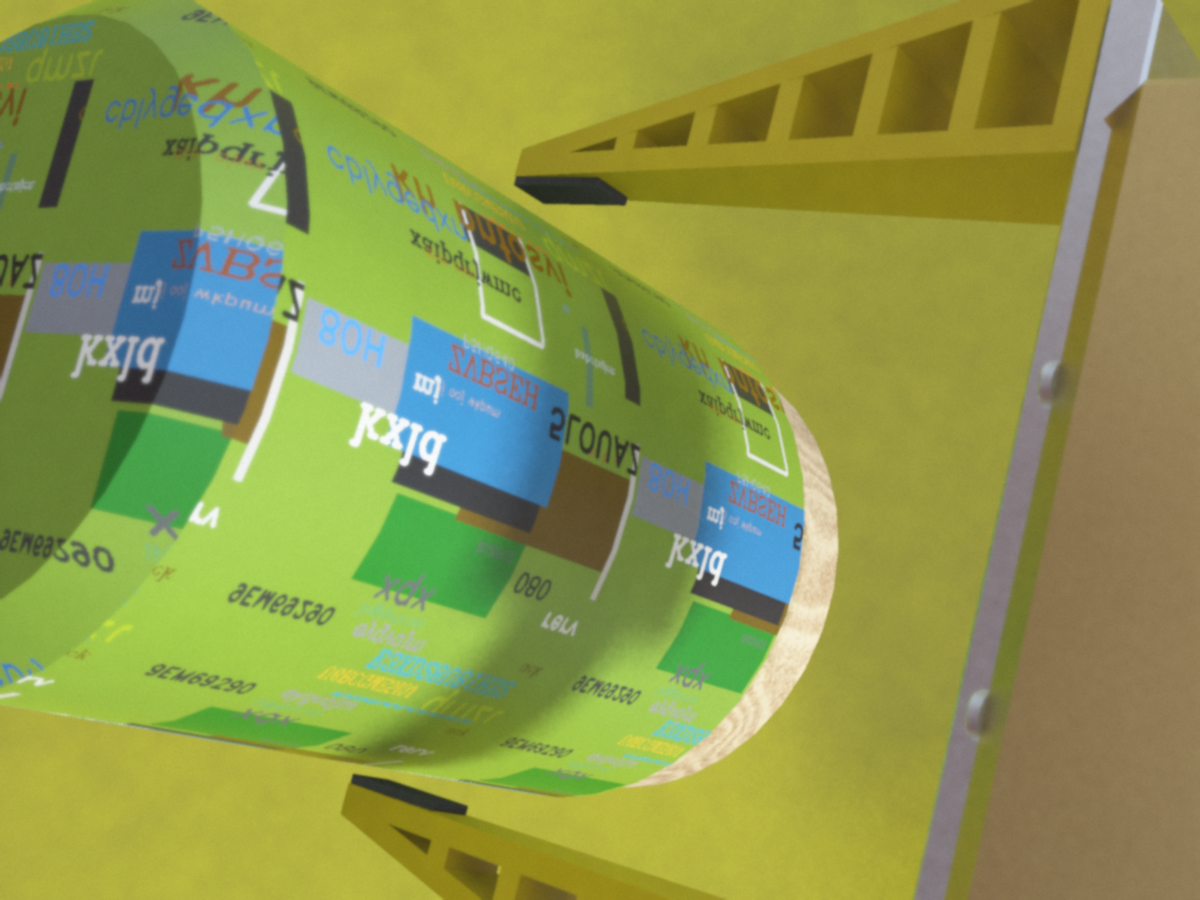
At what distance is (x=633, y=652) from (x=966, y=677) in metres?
0.068

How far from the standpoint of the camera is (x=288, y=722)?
20.0cm

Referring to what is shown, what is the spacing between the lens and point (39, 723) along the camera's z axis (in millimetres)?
1370

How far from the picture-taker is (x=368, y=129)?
0.192 meters

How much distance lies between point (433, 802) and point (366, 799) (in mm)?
11

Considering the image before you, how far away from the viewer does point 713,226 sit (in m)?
1.528

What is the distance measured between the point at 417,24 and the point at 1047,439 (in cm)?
150.3

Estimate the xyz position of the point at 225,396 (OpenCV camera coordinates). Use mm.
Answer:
(-38, -5, 162)

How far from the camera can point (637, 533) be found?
217 millimetres

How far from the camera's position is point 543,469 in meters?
0.200

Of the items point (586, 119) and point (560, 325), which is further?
point (586, 119)

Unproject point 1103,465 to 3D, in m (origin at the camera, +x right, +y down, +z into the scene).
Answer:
(0.048, 0.001, 0.153)

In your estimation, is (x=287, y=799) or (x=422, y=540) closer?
(x=422, y=540)

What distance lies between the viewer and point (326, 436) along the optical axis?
0.172m

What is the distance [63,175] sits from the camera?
182 millimetres

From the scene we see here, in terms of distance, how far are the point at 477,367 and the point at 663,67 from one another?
1.439 meters

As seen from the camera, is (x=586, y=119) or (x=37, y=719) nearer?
(x=37, y=719)
